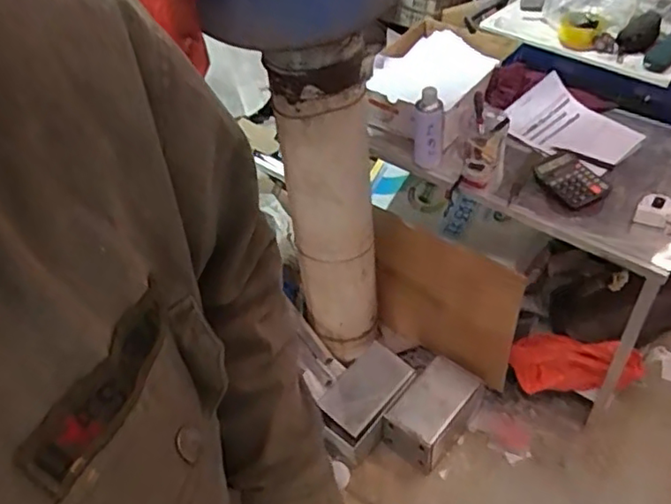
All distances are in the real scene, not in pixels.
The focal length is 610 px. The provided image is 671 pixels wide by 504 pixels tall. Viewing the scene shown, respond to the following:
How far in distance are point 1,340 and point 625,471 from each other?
1.488m

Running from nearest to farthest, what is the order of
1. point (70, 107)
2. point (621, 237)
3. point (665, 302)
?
point (70, 107), point (621, 237), point (665, 302)

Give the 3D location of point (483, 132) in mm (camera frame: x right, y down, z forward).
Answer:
(321, -260, 1331)

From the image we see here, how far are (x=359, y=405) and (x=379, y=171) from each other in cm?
66.0

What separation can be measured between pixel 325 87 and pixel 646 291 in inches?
28.14

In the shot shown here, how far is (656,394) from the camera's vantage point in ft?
4.860

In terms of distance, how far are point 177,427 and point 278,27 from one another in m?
0.870

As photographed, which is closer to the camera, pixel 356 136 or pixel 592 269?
pixel 356 136

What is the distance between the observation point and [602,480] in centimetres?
139.7

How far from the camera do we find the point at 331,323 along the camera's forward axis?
1.549 m

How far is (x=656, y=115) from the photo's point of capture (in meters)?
1.362

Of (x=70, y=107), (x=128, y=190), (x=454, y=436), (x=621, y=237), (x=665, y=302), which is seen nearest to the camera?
(x=70, y=107)

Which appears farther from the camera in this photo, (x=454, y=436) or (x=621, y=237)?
(x=454, y=436)

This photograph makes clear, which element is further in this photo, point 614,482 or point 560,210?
point 614,482

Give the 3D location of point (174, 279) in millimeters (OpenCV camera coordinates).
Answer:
(-80, 14, 305)

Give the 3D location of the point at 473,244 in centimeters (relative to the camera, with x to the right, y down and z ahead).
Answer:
(35.7, -1.9, 158.4)

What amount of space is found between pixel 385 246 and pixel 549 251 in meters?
0.432

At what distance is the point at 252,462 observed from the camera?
0.446m

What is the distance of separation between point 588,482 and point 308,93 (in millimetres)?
1063

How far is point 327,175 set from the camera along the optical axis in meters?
1.296

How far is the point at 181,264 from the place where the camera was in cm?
30.8

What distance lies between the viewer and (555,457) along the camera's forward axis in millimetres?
1443

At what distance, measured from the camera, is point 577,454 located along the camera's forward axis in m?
1.439
